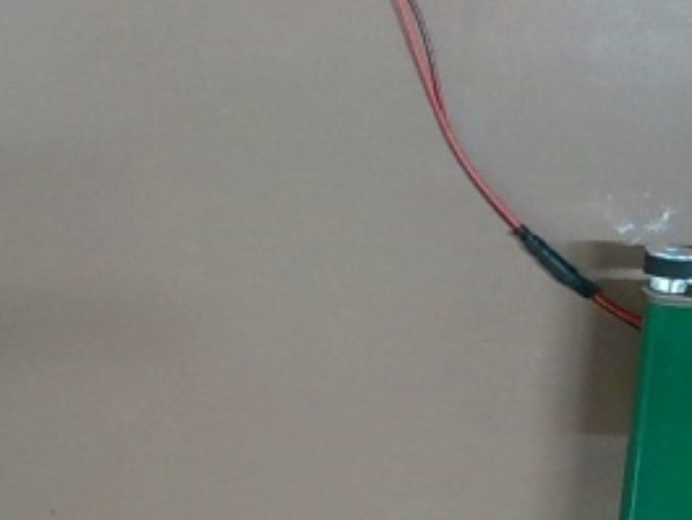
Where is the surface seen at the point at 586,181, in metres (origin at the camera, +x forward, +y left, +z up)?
(0.590, -0.137, 0.046)

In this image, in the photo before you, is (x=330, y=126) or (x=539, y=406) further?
(x=539, y=406)

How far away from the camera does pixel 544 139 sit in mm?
583

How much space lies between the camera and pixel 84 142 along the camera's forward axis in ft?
1.848

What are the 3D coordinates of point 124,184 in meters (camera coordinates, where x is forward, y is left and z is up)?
(0.571, 0.127, 0.043)

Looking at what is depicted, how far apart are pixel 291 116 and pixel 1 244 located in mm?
183

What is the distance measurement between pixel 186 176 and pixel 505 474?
0.864 ft

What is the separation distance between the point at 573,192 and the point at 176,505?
30.1cm

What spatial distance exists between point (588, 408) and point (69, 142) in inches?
13.56

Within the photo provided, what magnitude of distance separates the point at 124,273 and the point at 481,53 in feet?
0.787

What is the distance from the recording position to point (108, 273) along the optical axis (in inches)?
22.92

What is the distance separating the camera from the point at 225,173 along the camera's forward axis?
0.574 m

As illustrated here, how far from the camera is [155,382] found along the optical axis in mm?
600

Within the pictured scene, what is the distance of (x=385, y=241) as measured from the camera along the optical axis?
0.590m

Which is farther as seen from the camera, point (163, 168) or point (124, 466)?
point (124, 466)

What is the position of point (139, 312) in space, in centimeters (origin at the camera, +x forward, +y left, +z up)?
(58.9, 12.1, -3.0)

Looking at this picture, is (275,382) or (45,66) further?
(275,382)

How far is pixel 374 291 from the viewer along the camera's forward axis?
1.956 ft

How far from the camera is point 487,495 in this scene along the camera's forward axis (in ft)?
2.070

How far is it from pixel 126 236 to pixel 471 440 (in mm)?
239

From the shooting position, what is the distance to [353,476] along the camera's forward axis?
2.042 ft
